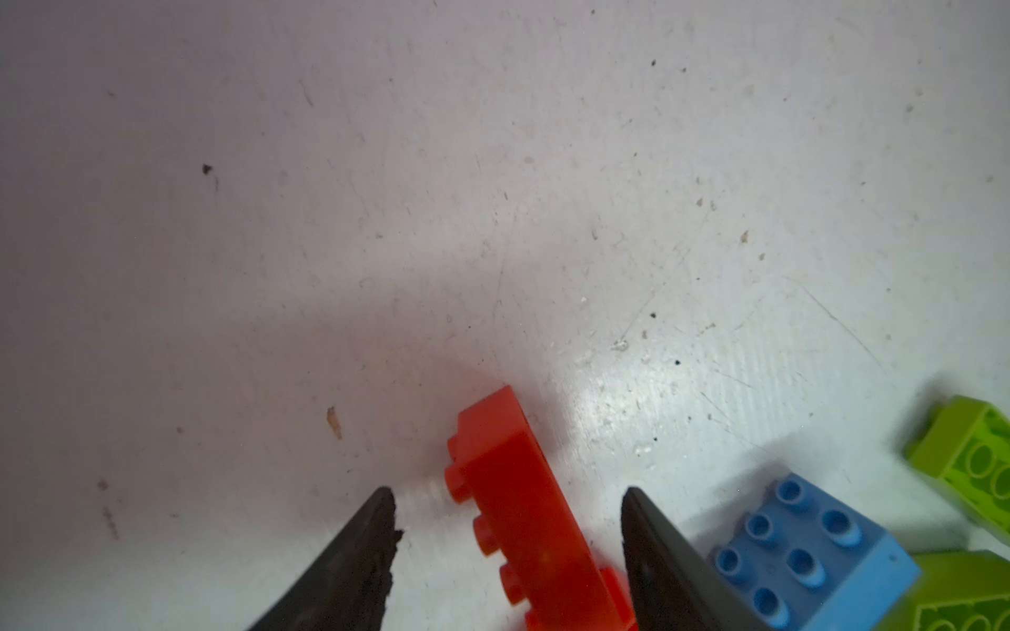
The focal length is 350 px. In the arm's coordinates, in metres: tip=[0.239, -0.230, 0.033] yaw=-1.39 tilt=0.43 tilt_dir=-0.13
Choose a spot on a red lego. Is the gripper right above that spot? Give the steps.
Red lego: pixel (500, 469)
Where the gripper would land: (505, 513)
Offset right in the image: about -0.001 m
Offset up in the image: about 0.014 m
Image right, in the arm's axes = (cos(yaw), sin(yaw)) = (cos(-1.39), sin(-1.39)) = (0.180, -0.984)
Image up, in the arm's axes = (-sin(yaw), cos(yaw)) = (0.984, 0.180)
Move = offset right * image right + offset up * image up = -0.001 * (0.180, -0.984) + 0.014 * (0.984, 0.180) = (0.014, 0.004) m
New position = tip + move = (0.239, -0.230) + (0.014, 0.004) = (0.253, -0.226) m
Length of the move = sqrt(0.014^2 + 0.004^2) = 0.015 m
Lined up (within 0.02 m)? 0.015 < 0.02, so yes
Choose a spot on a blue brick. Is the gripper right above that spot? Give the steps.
Blue brick: pixel (811, 563)
Where the gripper would land: (505, 513)
Offset right in the image: about 0.097 m
Offset up in the image: about -0.025 m
Image right, in the arm's axes = (cos(yaw), sin(yaw)) = (cos(-1.39), sin(-1.39)) = (0.180, -0.984)
Image up, in the arm's axes = (-sin(yaw), cos(yaw)) = (0.984, 0.180)
Move = offset right * image right + offset up * image up = 0.097 * (0.180, -0.984) + (-0.025) * (0.984, 0.180) = (-0.007, -0.100) m
New position = tip + move = (0.239, -0.230) + (-0.007, -0.100) = (0.232, -0.330) m
Length of the move = sqrt((-0.007)^2 + (-0.100)^2) = 0.100 m
Lined up (within 0.02 m)? 0.100 >= 0.02, so no
